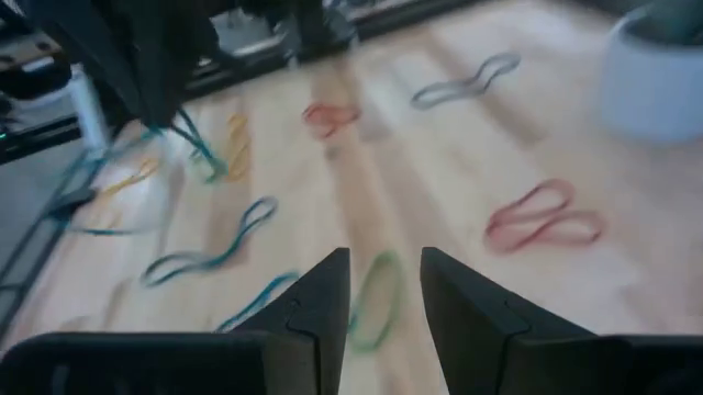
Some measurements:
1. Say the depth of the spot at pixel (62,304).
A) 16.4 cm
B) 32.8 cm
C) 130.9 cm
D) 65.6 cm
B
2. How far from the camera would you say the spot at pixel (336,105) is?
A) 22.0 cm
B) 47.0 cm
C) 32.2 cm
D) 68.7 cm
B
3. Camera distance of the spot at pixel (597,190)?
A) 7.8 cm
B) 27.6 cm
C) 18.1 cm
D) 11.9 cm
B
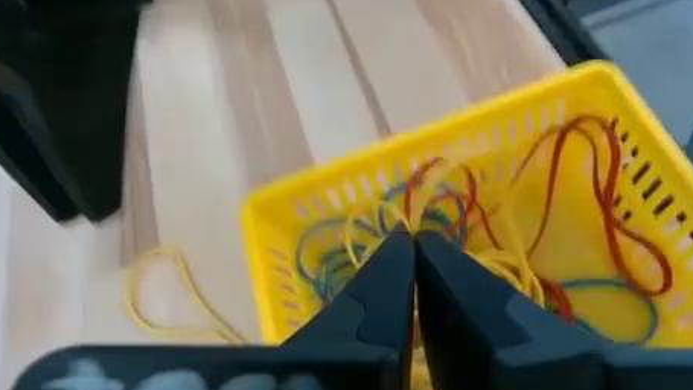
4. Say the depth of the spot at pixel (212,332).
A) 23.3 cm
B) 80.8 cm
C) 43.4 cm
A
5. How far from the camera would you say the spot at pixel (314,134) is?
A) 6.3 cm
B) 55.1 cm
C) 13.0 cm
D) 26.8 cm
D
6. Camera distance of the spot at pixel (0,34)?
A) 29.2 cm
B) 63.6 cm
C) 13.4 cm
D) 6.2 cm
C
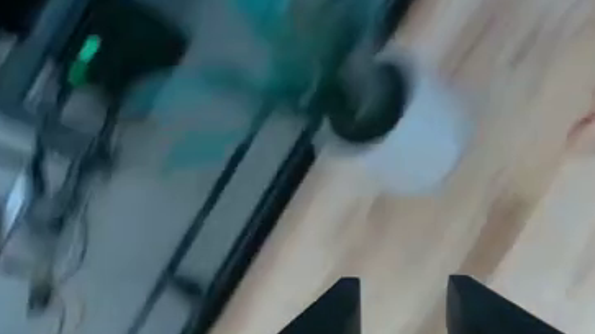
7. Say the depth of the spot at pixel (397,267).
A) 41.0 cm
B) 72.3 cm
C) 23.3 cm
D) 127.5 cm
A
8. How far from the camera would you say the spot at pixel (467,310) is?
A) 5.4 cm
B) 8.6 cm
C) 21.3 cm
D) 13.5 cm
B
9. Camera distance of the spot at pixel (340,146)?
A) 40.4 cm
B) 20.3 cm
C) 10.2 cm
A
